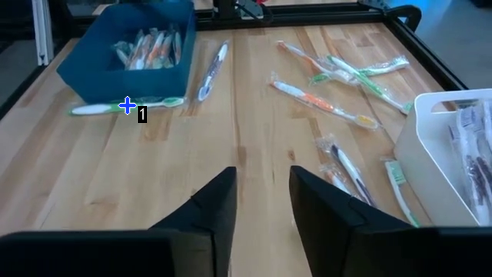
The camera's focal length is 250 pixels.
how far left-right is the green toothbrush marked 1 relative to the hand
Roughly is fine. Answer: My estimate is 199 mm left.
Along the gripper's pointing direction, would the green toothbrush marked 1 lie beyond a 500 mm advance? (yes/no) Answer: no
